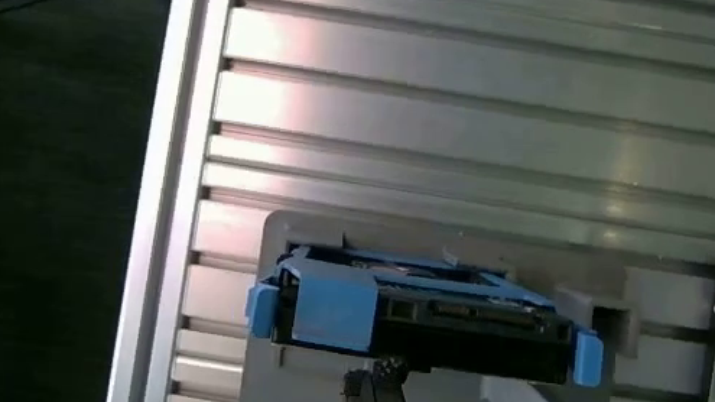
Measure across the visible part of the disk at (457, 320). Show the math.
True size ~ 11.4 cm
Edges: (250, 289), (601, 342)
Apparent size = sqrt((601 - 250)**2 + (342 - 289)**2) = 355 px
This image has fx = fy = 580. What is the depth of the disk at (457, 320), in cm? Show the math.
Distance = focal length * true size / apparent size = 580 * 11.4 / 355 = 18.6 cm
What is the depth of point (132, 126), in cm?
116.9
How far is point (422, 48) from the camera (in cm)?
34.8
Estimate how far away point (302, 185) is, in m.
0.347
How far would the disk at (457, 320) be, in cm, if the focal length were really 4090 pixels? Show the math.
Distance = focal length * true size / apparent size = 4090 * 11.4 / 355 = 131.3 cm
